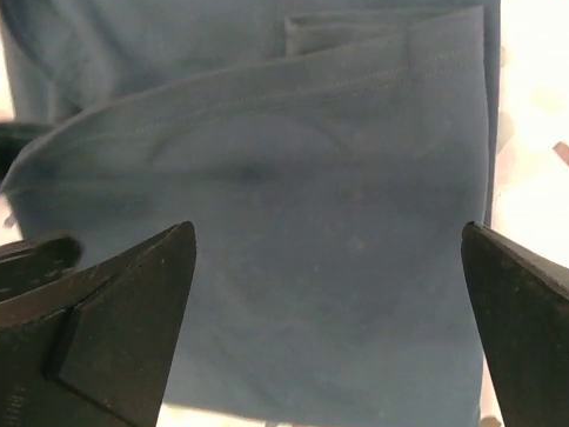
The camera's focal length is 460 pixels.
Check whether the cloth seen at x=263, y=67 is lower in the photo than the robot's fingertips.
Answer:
No
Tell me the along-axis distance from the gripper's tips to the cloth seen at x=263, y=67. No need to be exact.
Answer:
Roughly 10 centimeters
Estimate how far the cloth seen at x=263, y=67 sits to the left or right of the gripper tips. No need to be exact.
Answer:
3 centimeters left
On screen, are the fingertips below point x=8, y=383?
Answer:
No
